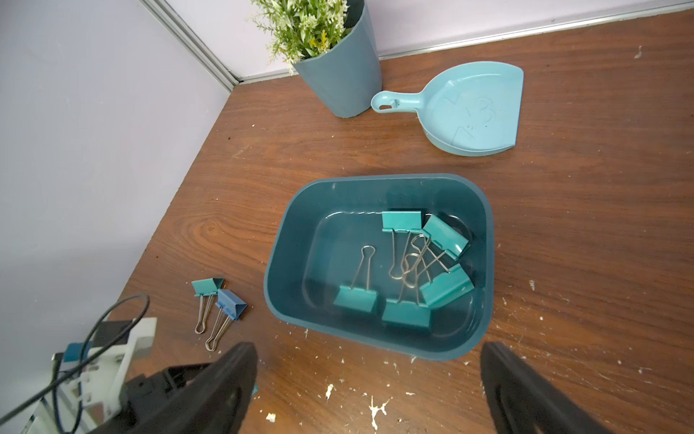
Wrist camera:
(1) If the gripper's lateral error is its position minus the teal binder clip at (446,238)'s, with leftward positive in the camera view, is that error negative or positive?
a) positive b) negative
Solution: a)
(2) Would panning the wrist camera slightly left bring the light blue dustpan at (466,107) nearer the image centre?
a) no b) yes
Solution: a)
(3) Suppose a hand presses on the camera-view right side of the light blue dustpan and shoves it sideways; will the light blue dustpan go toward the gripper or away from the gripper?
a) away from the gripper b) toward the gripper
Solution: b)
